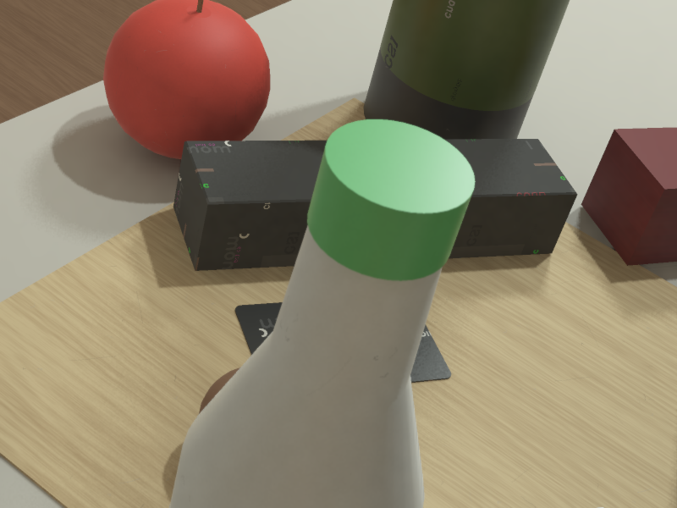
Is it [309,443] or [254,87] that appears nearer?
[309,443]

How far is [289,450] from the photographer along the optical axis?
26.1 centimetres

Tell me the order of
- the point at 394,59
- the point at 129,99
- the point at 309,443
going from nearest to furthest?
the point at 309,443, the point at 129,99, the point at 394,59

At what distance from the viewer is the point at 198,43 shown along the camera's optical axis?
56.2cm

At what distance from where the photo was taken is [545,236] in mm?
607

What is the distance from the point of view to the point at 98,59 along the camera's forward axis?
1798 mm

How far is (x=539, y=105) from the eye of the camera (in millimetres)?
733

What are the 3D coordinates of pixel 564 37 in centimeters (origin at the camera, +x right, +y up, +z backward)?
(15.0, 14.4, -80.9)

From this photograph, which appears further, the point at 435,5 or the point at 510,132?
the point at 510,132

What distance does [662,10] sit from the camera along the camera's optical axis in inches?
34.50

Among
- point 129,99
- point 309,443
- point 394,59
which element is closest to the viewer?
point 309,443

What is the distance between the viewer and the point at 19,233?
0.543m

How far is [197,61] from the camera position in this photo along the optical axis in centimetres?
55.9

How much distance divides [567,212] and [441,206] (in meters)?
0.383

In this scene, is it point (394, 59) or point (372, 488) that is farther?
point (394, 59)

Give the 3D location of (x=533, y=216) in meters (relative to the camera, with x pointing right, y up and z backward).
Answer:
(0.095, 0.018, -0.594)

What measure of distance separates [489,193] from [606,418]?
11.9cm

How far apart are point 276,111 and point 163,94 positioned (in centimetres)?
11.4

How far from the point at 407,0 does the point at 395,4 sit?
1.6 centimetres

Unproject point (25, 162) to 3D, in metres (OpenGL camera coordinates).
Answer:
(-0.150, 0.044, -0.583)

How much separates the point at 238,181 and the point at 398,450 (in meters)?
0.285

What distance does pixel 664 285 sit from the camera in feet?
2.030

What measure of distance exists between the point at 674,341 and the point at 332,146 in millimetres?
392
